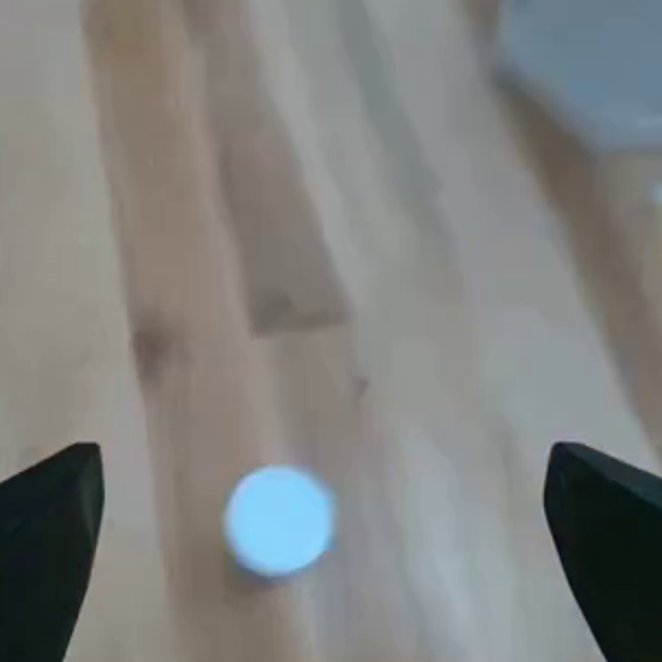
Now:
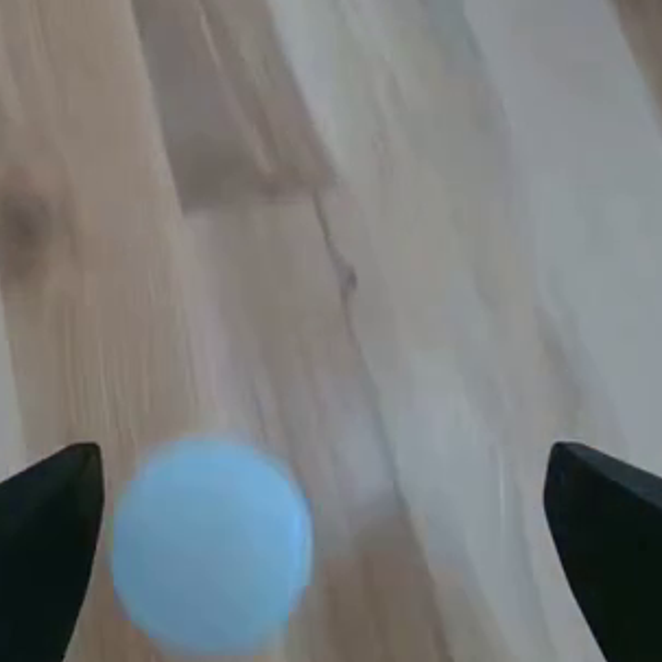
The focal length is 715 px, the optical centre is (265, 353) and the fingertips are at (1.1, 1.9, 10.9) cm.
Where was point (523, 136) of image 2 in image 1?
[477, 287]
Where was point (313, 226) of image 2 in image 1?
[338, 347]
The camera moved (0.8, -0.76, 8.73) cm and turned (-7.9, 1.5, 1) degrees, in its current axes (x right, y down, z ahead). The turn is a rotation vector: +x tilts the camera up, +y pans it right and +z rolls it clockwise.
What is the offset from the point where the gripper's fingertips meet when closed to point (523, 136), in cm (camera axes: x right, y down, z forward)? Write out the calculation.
Same point in image 1: (477, 287)
Lens distortion: small
Corrected for the turn = (477, 287) rotated by (7.9, -1.5, -1) degrees = (459, 183)
Disparity in x = 459 - 523 = -64 px
Pixels from centre = 459 - 265 = 194 px
Depth = (focal length * move right - pixels from centre * move ahead) / disparity = (715 * 0.8 - 194 * 8.73) / (-64) = (572 - 1693.62) / (-64) = -1121.62 / (-64) = 17.5 cm
Right of the camera = (x - centre x) * depth / focal length = (523 - 265) * 17.5 / 715 = 6.3 cm
Down from the camera = (y - centre y) * depth / focal length = (136 - 353) * 17.5 / 715 = -5.3 cm
Offset = (right, down, depth) - fingertips = (6.3, -5.3, 17.5) - (1.1, 1.9, 10.9) = (5.2, -7.2, 6.6) cm
Between the fingers? no
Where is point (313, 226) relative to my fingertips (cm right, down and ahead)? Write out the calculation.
Same point in image 1: (338, 347)
Lens distortion: small
Corrected for the turn = (338, 347) rotated by (7.9, -1.5, -1) degrees = (319, 247)
Disparity in y = 247 - 226 = 21 px
Pixels from centre = 247 - 353 = -106 px
Depth = (focal length * move down - pixels from centre * move ahead) / disparity = (715 * (-0.76) - (-106) * 8.73) / 21 = (-543.4 - (-925.38)) / 21 = 381.98 / 21 = 18.2 cm
Right of the camera = (x - centre x) * depth / focal length = (313 - 265) * 18.2 / 715 = 1.2 cm
Down from the camera = (y - centre y) * depth / focal length = (226 - 353) * 18.2 / 715 = -3.2 cm
Offset = (right, down, depth) - fingertips = (1.2, -3.2, 18.2) - (1.1, 1.9, 10.9) = (0.1, -5.1, 7.3) cm
Between the fingers? no
